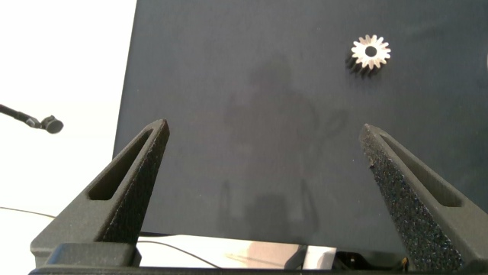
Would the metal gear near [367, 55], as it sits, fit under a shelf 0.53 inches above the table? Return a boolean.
false
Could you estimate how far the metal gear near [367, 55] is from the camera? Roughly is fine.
14 inches, roughly.
